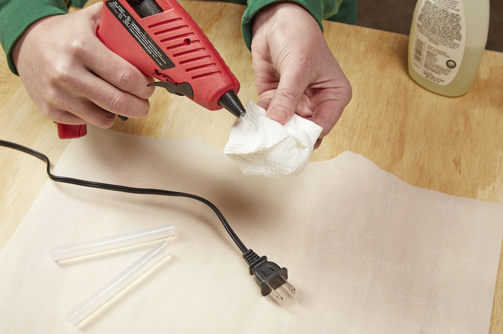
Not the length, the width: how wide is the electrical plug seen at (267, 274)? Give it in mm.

approximately 23 millimeters

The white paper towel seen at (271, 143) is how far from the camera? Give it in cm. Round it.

approximately 35 centimeters

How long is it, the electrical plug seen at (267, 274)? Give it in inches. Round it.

approximately 2 inches

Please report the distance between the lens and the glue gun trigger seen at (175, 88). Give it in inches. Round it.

approximately 15 inches

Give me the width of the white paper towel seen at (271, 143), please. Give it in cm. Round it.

approximately 7 centimeters

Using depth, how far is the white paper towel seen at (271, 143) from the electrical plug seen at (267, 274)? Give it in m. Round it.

approximately 0.11 meters

